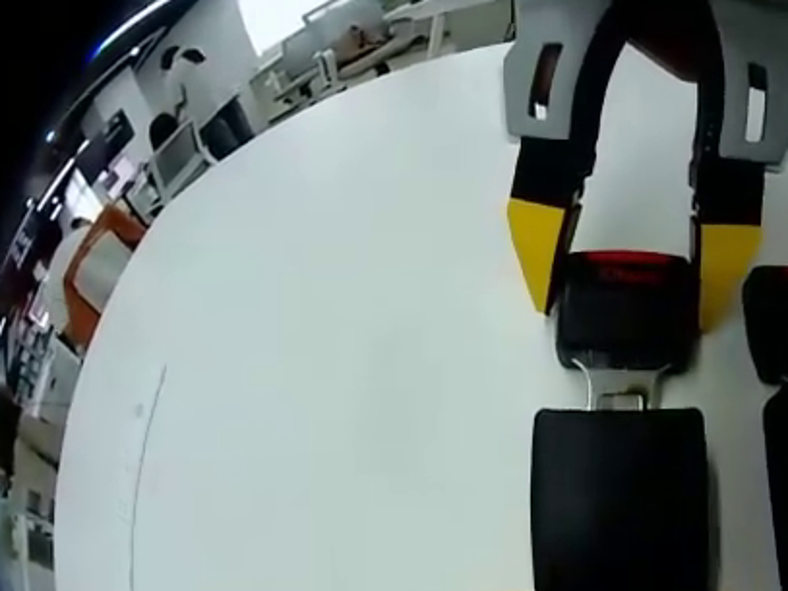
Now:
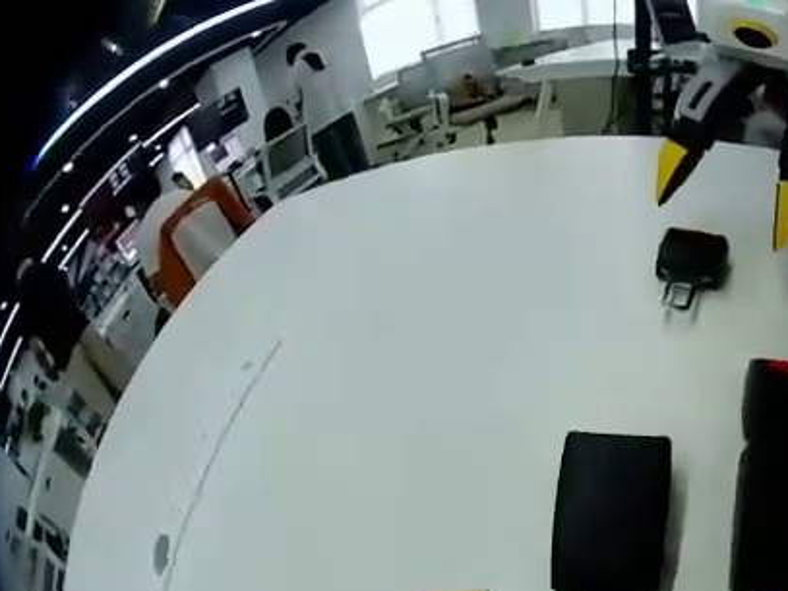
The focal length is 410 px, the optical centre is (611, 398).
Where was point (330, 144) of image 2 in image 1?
[219, 133]
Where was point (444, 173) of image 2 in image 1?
[329, 125]
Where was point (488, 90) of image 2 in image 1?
[377, 37]
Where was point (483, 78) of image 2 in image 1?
[370, 27]
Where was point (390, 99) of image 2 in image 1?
[276, 72]
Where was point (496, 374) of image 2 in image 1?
[397, 345]
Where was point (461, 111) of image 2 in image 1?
[350, 64]
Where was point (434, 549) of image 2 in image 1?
out of view
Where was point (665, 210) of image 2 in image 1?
hidden
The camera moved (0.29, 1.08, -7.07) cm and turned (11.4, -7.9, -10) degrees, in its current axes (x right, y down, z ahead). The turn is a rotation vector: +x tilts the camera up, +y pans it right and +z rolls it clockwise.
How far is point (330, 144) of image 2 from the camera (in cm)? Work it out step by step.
Same point in image 1: (219, 133)
Lens distortion: too large to triangulate
Estimated depth: about 200.8 cm
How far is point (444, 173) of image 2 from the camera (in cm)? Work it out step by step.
Same point in image 1: (329, 125)
Lens distortion: too large to triangulate
Estimated depth: about 48.9 cm
